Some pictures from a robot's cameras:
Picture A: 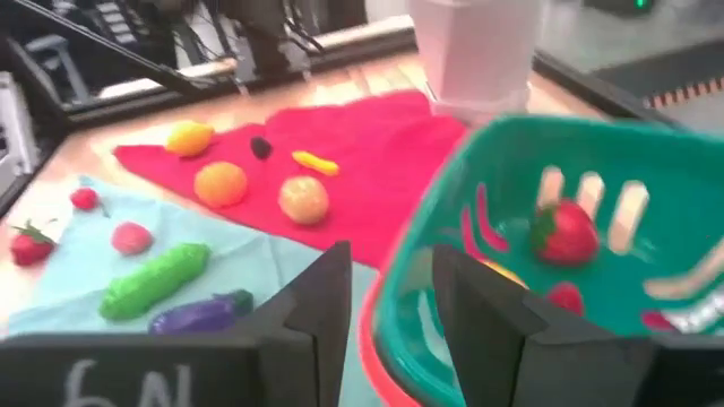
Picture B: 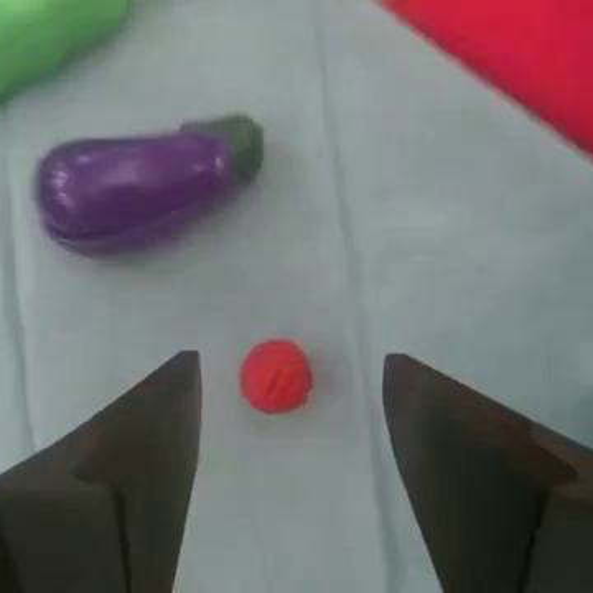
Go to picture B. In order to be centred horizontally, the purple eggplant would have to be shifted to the right.
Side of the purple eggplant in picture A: left.
